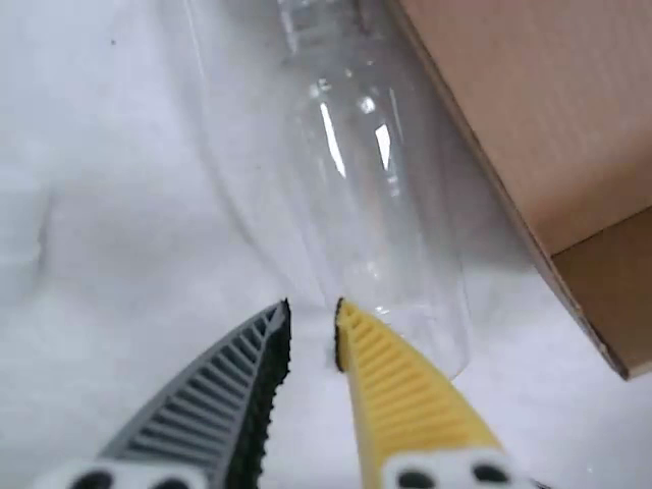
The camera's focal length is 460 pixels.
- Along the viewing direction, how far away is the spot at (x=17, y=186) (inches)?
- 5.6 in
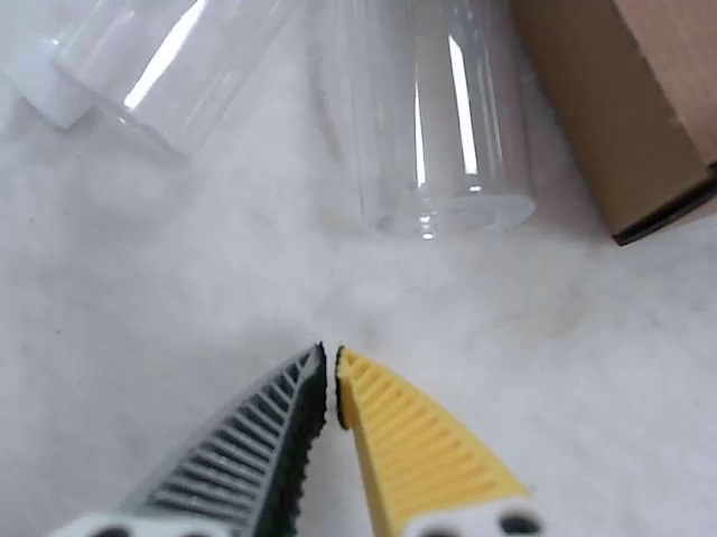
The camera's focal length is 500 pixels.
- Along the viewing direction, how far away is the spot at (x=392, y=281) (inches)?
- 5.7 in
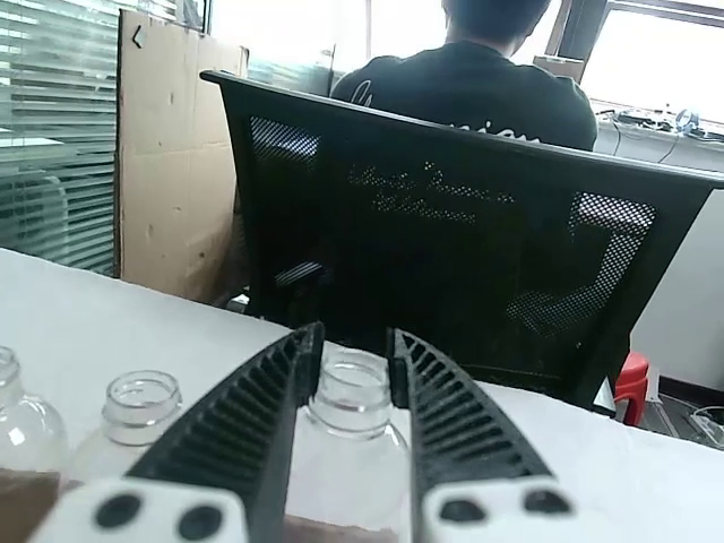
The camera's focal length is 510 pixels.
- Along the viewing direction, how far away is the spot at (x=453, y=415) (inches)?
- 3.9 in
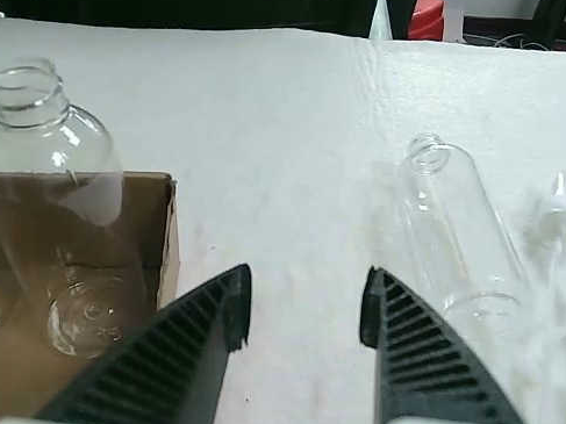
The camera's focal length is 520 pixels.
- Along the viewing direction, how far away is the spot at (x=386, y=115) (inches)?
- 13.8 in
